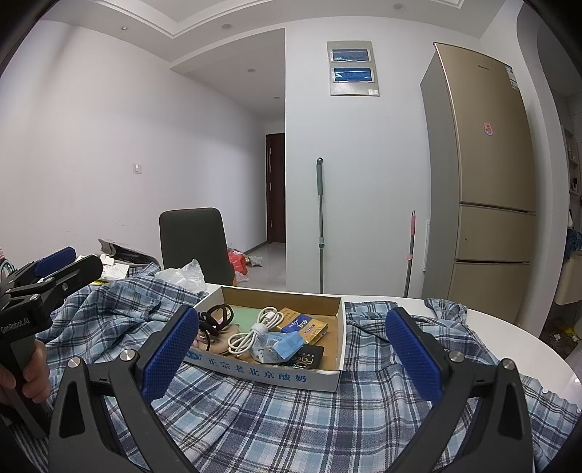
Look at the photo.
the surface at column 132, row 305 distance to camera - 1.1 feet
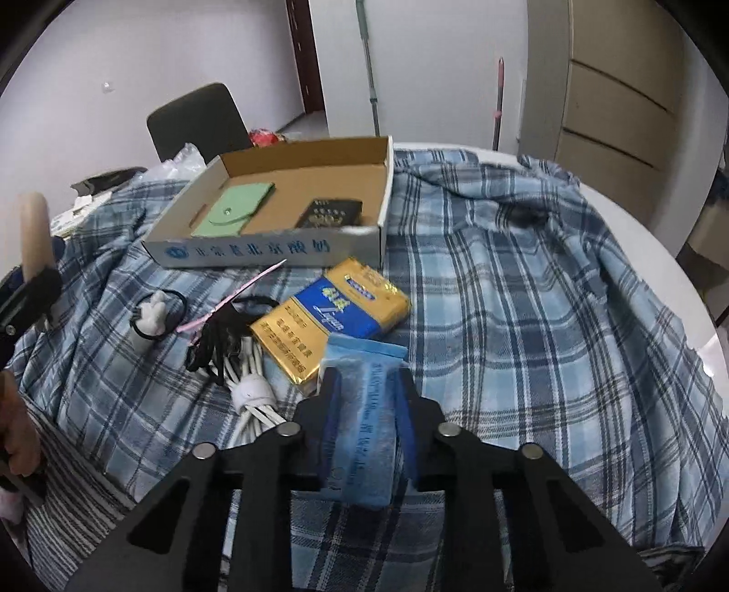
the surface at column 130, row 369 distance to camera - 0.6 feet
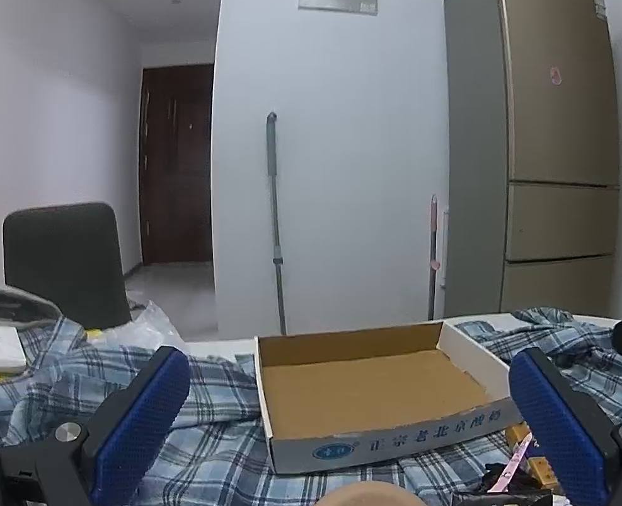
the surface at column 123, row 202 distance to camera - 11.4 feet
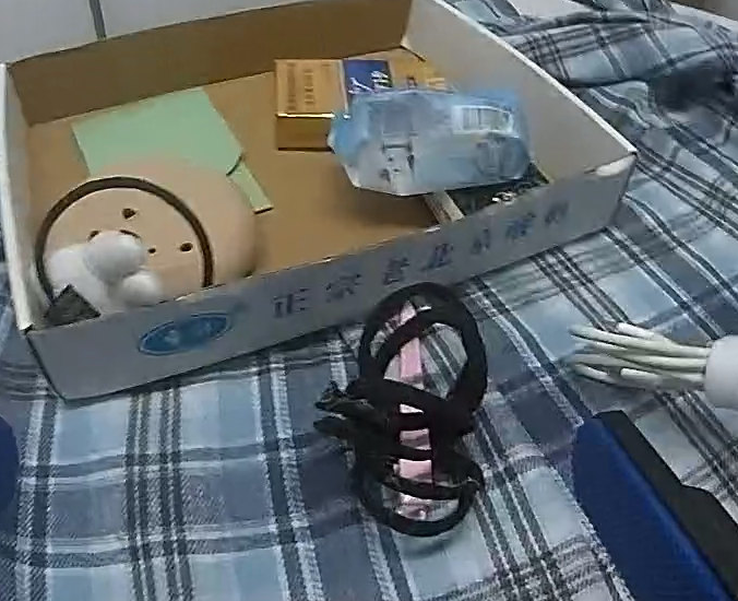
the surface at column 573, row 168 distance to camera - 1.0 feet
